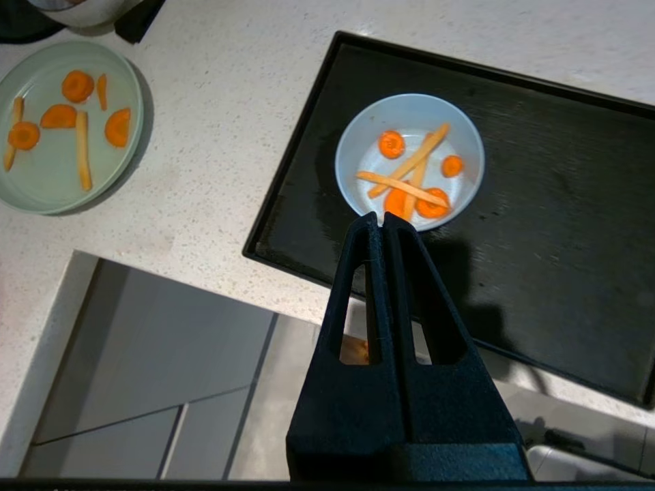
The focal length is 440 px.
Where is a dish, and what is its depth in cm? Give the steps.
Pixel: (410, 114)
Endpoints: (338, 143), (483, 176)
Apparent size = √((483 − 338)² + (176 − 143)²) = 149 px
Real size ≈ 12.2 cm
Distance from the camera = focal length × real size / apparent size = 440 × 12.2 / 149 = 36.0 cm
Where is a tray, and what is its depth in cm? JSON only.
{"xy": [564, 254], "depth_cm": 37.6}
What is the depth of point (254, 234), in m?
0.411
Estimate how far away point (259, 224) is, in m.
0.414
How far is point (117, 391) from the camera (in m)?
0.621
